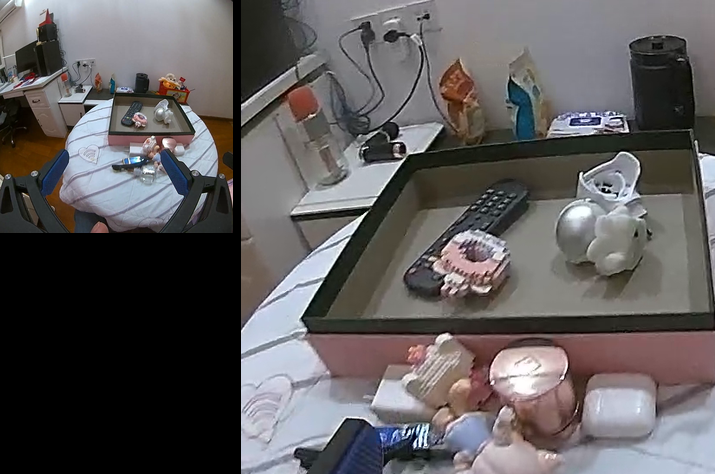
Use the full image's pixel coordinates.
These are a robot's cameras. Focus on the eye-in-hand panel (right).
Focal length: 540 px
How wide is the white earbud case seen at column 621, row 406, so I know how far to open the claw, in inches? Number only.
1.7
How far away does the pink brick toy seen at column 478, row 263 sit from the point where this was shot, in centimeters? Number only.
40.6
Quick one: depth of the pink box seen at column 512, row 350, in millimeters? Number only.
309
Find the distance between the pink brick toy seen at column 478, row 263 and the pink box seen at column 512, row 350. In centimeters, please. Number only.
11.6
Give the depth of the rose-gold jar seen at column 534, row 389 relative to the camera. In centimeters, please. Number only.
28.7
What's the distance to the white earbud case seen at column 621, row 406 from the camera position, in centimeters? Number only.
30.3
